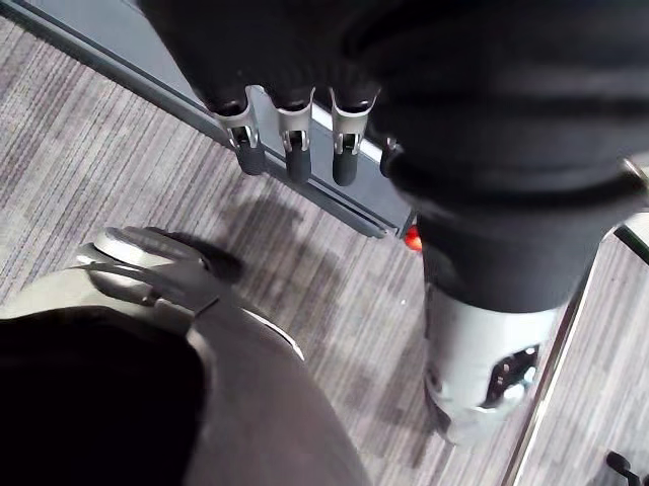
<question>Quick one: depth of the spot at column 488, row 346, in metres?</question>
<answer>0.096 m</answer>
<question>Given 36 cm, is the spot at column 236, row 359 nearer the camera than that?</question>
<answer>yes</answer>
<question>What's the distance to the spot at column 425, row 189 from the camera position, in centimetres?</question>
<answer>7.2 cm</answer>
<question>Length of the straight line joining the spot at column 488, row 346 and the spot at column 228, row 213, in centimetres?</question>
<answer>55.9 cm</answer>
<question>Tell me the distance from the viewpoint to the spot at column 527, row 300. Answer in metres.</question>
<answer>0.082 m</answer>
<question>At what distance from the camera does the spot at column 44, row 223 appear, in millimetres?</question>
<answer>496 mm</answer>
